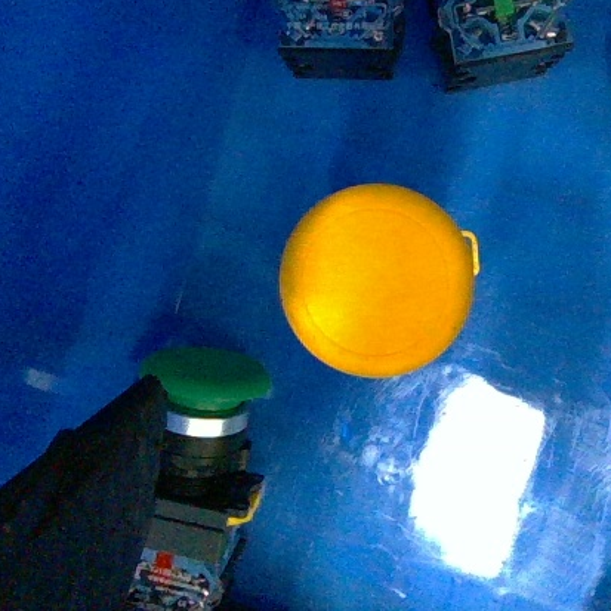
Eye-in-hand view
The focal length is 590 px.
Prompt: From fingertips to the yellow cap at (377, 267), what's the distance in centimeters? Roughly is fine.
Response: 2

